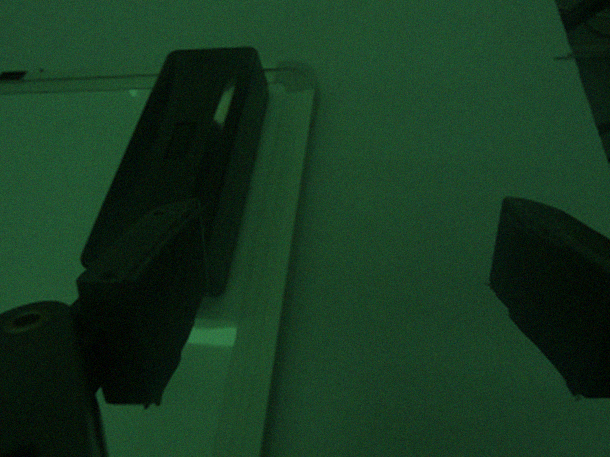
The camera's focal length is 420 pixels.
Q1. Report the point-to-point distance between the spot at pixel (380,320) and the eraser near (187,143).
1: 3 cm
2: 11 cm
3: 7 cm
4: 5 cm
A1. 2

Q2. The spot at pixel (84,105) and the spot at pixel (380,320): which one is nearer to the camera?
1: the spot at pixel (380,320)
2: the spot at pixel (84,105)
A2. 1

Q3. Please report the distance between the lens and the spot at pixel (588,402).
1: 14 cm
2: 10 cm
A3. 1

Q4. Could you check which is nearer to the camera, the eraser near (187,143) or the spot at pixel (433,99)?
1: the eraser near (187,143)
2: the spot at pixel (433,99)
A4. 1

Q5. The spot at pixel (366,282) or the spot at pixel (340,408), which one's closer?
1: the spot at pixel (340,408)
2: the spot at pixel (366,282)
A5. 1

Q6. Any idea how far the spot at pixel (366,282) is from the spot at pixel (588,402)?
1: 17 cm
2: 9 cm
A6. 2

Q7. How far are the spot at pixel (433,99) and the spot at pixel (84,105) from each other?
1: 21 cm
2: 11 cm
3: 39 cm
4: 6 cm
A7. 1

